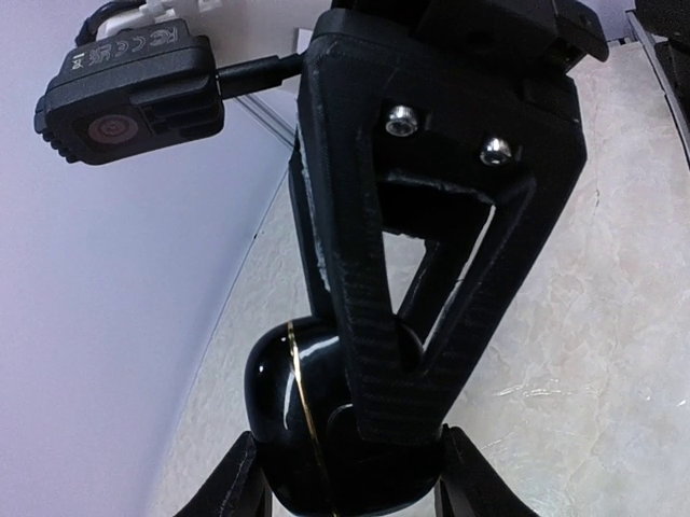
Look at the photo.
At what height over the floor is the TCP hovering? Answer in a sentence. The tool tip's height over the floor is 21.2 cm.
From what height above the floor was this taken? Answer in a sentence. The camera is 29.3 cm above the floor.
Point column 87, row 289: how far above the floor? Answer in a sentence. Relative to the floor, the height of point column 87, row 289 is 23.6 cm.
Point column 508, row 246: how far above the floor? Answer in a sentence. Relative to the floor, the height of point column 508, row 246 is 22.9 cm.
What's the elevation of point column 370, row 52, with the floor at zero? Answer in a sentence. Relative to the floor, the height of point column 370, row 52 is 27.2 cm.
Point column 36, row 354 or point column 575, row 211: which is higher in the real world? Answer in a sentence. Of point column 36, row 354 and point column 575, row 211, point column 36, row 354 is higher.
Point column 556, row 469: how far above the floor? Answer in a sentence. Relative to the floor, the height of point column 556, row 469 is 0.0 cm.
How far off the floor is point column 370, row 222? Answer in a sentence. Point column 370, row 222 is 25.3 cm above the floor.
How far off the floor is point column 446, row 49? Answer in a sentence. Point column 446, row 49 is 26.1 cm above the floor.
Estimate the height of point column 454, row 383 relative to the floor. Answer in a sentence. Measured up from the floor, point column 454, row 383 is at 22.3 cm.
